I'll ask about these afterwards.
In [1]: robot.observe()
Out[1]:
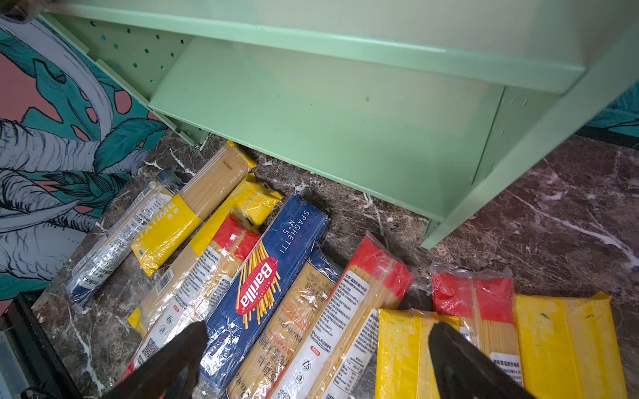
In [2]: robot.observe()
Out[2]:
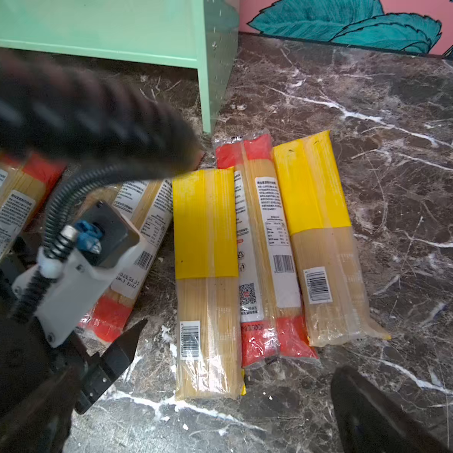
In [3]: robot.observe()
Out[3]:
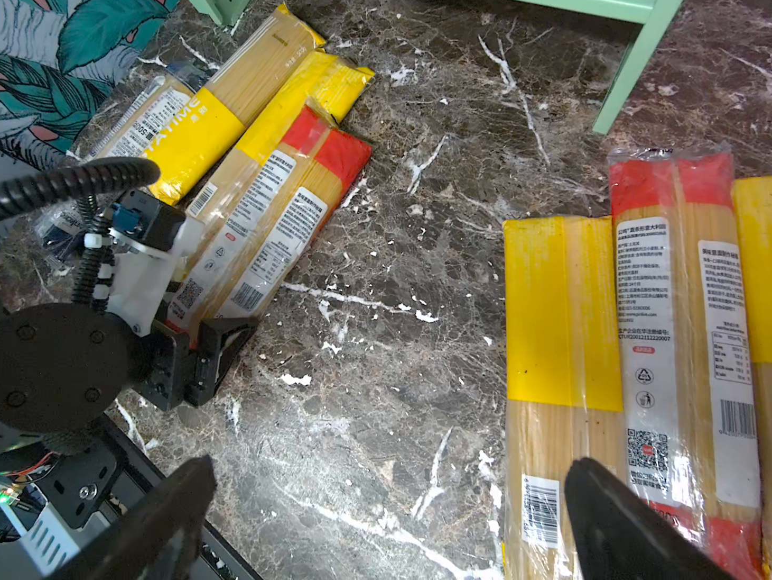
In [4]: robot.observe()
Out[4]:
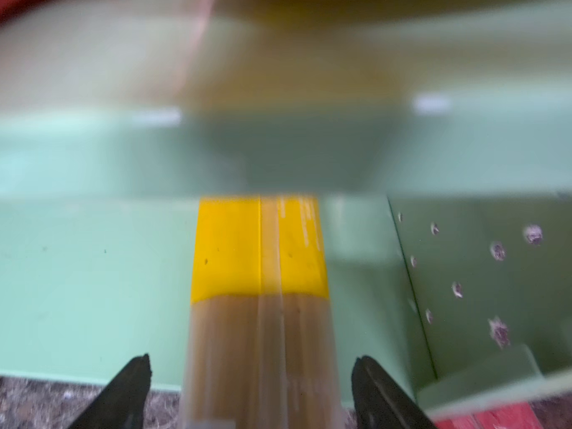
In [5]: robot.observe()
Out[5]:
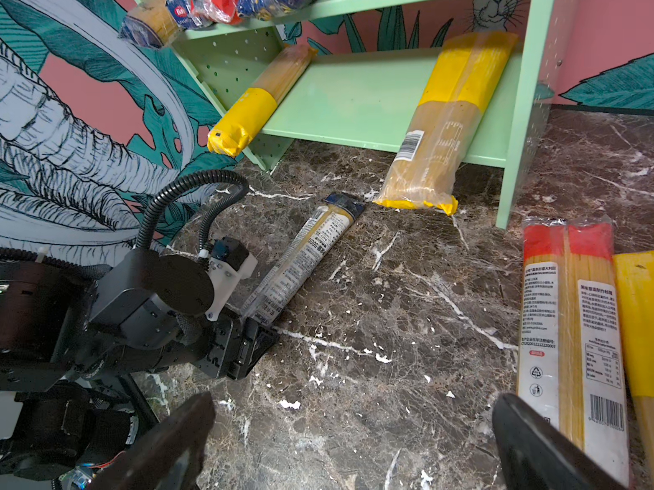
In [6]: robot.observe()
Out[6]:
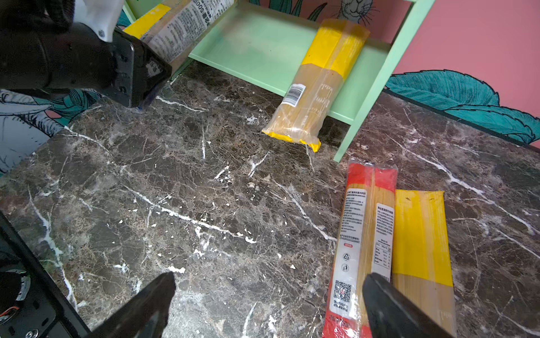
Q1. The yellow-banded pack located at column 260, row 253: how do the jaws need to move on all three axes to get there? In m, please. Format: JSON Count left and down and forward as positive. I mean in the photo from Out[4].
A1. {"left_m": -0.008, "down_m": -0.001, "forward_m": 0.061}

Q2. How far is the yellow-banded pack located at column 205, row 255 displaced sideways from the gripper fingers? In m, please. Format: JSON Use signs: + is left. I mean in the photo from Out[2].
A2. {"left_m": -0.006}

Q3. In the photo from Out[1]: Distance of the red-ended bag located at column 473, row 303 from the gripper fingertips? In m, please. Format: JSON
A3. {"answer_m": 0.253}

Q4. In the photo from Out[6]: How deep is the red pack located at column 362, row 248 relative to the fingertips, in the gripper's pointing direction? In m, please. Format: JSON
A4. {"answer_m": 0.155}

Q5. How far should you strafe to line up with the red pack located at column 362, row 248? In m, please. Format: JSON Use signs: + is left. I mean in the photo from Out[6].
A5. {"left_m": -0.152}

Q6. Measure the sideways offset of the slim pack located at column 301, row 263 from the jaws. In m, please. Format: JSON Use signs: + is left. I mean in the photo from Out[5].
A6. {"left_m": 0.073}

